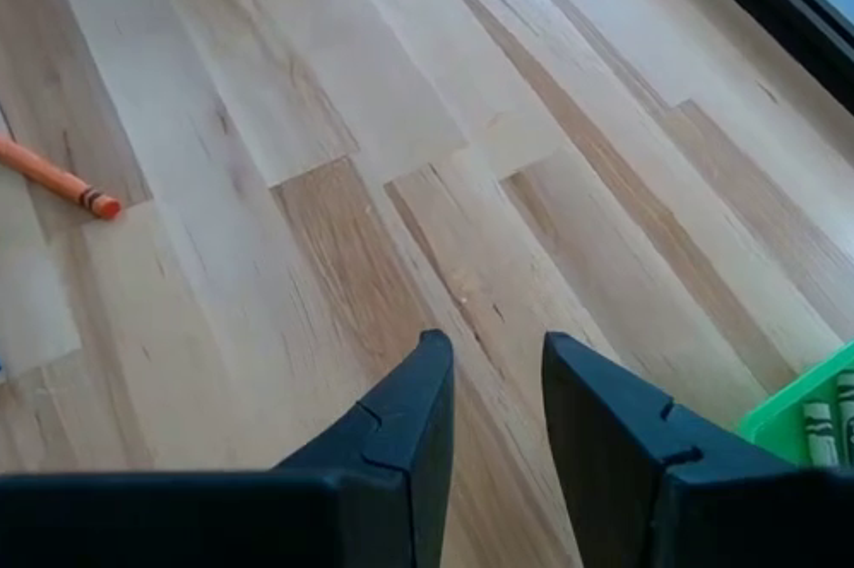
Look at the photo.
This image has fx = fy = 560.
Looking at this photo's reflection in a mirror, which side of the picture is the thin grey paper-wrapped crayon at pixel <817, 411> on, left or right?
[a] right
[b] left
[b]
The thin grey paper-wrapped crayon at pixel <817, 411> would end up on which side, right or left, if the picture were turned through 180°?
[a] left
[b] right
[a]
